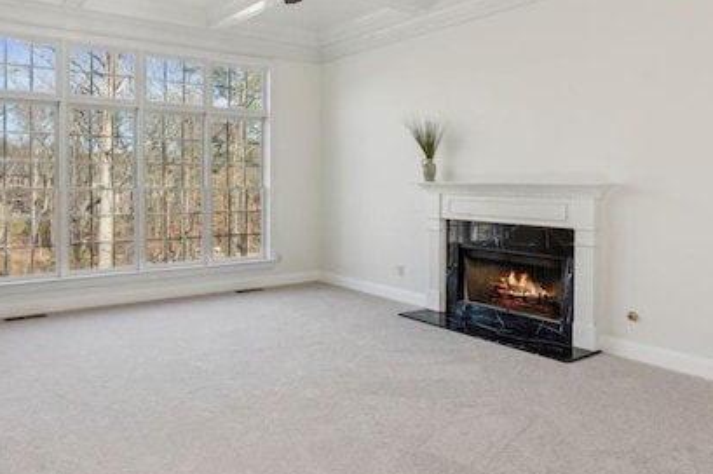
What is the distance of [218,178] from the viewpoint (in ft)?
21.3

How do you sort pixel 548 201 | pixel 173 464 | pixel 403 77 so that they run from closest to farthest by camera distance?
pixel 173 464 < pixel 548 201 < pixel 403 77

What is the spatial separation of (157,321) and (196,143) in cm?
211

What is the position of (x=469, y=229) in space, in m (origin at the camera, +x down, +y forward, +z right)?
(-0.08, 5.48, 0.97)

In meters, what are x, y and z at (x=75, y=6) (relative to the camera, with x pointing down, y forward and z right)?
(-2.07, 5.03, -2.51)

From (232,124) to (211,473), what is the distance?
4659 mm

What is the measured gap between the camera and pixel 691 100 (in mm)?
4161

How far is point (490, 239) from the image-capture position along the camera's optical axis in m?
5.32

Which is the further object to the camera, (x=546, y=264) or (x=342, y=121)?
(x=342, y=121)

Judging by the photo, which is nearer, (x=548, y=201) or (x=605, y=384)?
(x=605, y=384)

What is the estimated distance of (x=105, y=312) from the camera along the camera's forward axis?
5340 mm

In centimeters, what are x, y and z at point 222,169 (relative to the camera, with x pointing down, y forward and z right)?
(-74, 651, -149)

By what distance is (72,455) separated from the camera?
2.65 m

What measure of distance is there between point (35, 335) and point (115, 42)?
2.87 m

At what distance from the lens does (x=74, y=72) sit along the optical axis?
17.6 ft

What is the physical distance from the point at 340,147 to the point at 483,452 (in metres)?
4.51

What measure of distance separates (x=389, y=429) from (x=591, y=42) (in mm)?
3225

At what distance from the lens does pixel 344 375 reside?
12.8 ft

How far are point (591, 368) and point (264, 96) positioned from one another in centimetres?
436

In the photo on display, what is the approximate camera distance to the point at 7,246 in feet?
16.8

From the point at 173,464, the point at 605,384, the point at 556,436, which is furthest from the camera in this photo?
the point at 605,384

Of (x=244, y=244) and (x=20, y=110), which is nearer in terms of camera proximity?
(x=20, y=110)

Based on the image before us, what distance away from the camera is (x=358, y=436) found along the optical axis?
3002mm
